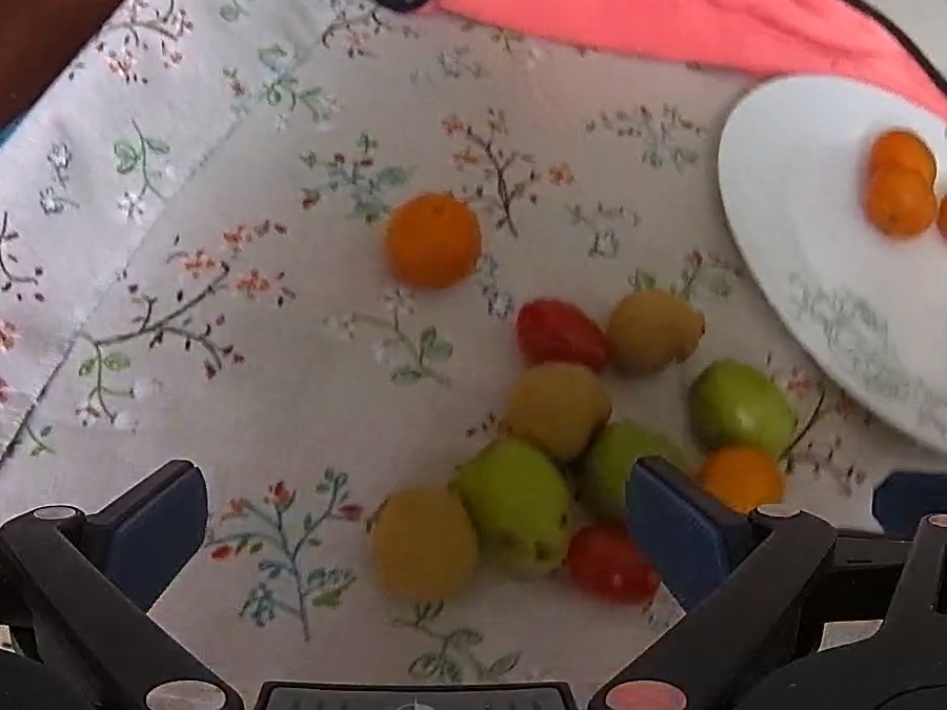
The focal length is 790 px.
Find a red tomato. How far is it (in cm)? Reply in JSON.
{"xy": [553, 331], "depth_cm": 22.9}
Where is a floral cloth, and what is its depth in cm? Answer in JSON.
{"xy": [162, 274], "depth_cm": 24.4}
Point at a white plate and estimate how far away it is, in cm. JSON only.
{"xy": [899, 321], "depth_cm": 26.2}
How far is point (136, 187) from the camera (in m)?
0.258
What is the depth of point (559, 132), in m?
0.303
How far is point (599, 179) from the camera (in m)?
0.289
